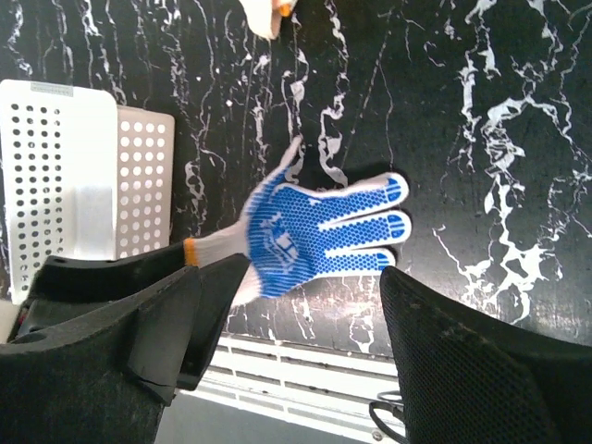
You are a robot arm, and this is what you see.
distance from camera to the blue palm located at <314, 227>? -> 13.7 in
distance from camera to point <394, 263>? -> 12.4 in
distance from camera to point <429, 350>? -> 3.8 in
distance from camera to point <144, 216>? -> 15.7 in
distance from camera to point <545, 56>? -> 9.8 in
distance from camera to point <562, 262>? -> 10.4 in
